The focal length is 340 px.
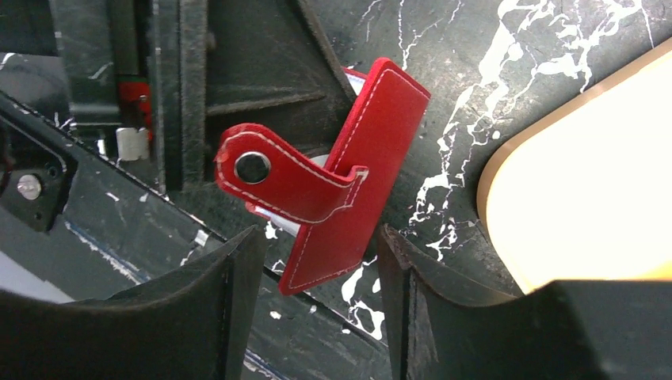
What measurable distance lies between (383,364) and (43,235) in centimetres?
28.5

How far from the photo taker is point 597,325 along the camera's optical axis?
1.22 inches

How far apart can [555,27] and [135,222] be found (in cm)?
29.3

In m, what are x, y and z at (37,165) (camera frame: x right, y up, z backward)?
(-0.229, 0.021, -0.260)

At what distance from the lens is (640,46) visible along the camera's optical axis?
6.50 inches

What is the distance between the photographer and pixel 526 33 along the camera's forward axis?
0.575 feet

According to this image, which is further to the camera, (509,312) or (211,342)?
(211,342)

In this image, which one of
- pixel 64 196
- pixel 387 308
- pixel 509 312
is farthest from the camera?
pixel 64 196

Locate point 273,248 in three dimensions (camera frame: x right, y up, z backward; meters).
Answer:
(-0.042, -0.037, -0.228)

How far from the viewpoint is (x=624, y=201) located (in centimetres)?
17.2

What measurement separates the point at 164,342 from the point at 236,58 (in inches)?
2.81

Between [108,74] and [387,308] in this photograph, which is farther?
[387,308]

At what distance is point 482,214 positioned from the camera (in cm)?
16.6

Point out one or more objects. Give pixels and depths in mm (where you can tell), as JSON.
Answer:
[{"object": "holder", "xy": [357, 191]}, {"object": "tray", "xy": [570, 199], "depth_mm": 178}]

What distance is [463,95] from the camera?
0.613 feet

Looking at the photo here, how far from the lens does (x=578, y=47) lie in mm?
171

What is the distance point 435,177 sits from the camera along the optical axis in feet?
0.647

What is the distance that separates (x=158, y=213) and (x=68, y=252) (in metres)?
0.095
